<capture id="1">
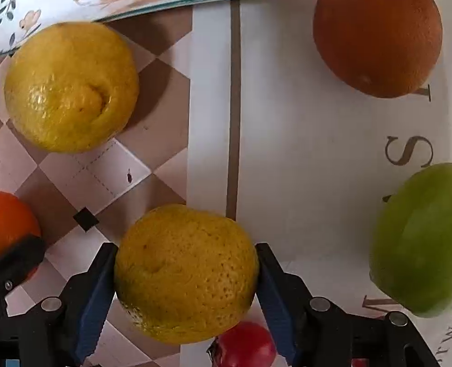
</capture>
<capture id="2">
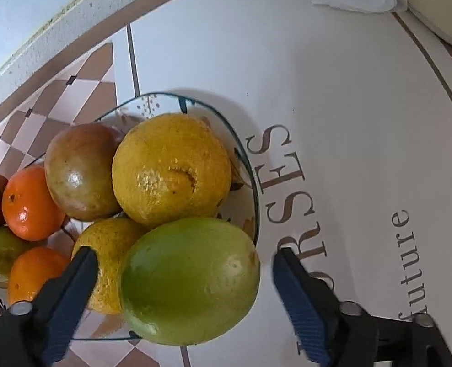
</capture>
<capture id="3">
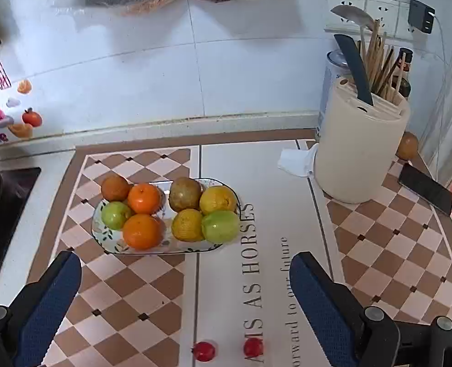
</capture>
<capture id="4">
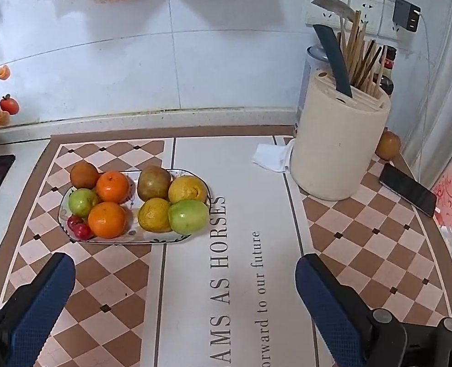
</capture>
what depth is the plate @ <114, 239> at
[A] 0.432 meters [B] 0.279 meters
[A]
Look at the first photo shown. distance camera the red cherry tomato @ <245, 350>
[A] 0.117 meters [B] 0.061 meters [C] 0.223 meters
[A]
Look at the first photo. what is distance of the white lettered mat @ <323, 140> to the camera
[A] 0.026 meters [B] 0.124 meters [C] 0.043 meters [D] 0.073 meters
[B]
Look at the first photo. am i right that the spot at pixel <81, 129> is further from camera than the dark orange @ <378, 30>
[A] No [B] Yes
[B]
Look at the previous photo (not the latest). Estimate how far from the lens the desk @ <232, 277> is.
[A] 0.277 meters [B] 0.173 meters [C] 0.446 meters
[C]
